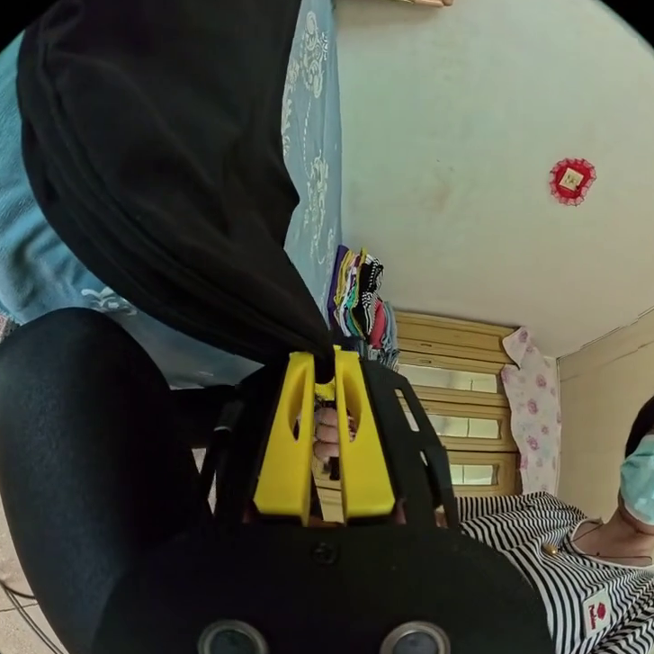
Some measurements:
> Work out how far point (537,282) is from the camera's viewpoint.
Depth: 139cm.
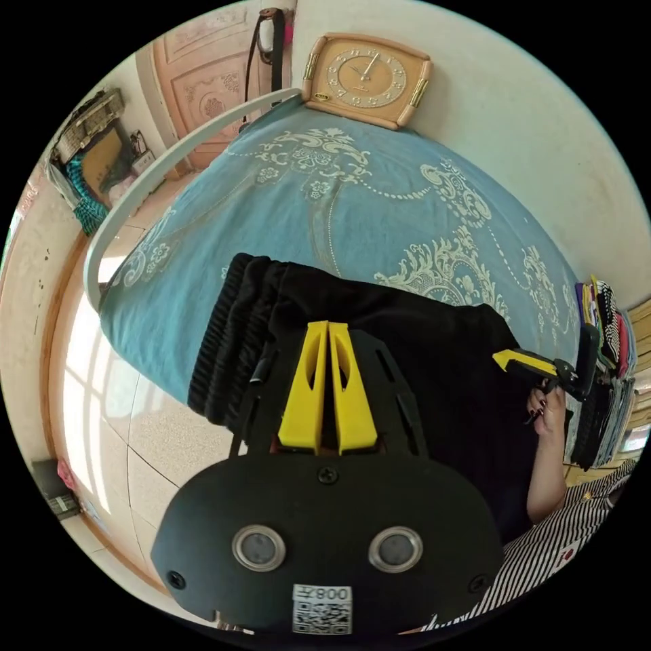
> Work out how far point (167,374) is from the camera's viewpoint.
Depth: 22cm.
